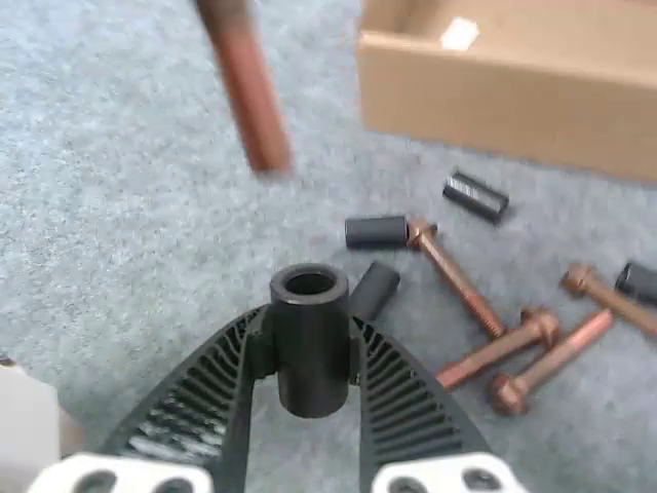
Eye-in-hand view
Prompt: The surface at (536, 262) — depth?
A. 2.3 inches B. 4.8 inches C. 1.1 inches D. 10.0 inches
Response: D

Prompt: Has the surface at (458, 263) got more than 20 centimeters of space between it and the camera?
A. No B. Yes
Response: B

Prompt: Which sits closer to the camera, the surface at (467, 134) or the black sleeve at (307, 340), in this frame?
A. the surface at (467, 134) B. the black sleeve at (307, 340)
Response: B

